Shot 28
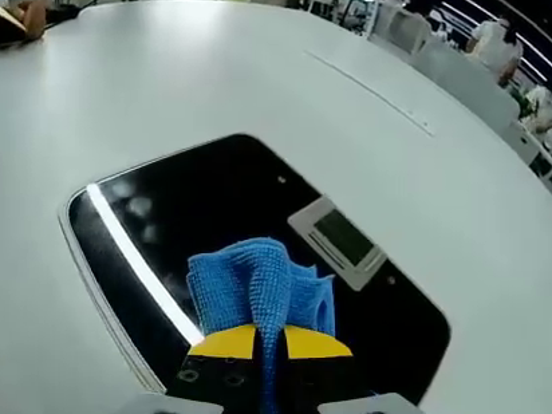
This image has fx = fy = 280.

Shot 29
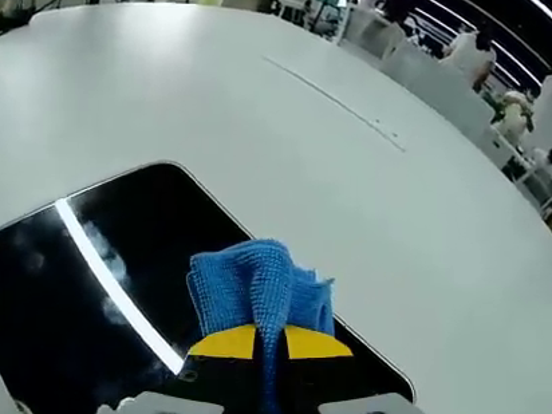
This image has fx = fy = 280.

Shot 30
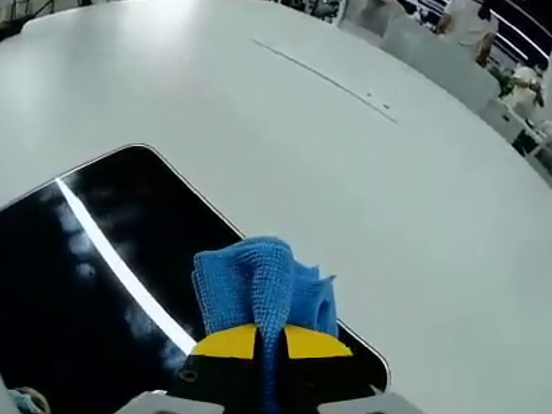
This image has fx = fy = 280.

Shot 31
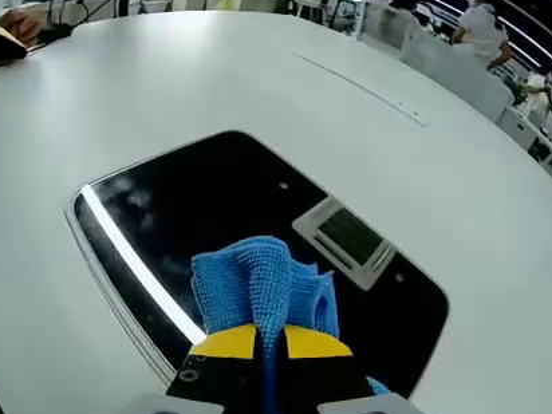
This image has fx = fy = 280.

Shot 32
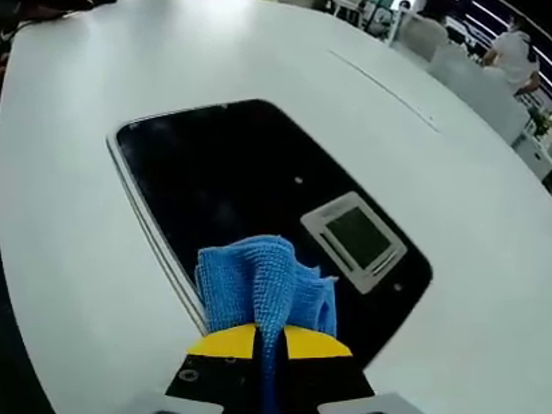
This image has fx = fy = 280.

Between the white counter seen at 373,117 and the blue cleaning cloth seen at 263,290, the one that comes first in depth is the blue cleaning cloth.
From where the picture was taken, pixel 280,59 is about 385 millimeters away.
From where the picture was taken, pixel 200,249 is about 132 millimeters away.
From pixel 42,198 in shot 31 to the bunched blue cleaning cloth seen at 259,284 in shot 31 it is 158 millimeters.
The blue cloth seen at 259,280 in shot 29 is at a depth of 114 millimeters.
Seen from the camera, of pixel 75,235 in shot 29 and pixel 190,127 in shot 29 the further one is pixel 190,127 in shot 29.
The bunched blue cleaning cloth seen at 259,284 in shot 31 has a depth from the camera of 114 millimeters.
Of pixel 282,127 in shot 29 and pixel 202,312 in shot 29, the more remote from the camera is pixel 282,127 in shot 29.
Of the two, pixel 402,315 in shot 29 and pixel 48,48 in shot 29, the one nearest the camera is pixel 402,315 in shot 29.
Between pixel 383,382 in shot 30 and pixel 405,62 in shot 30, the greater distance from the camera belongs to pixel 405,62 in shot 30.
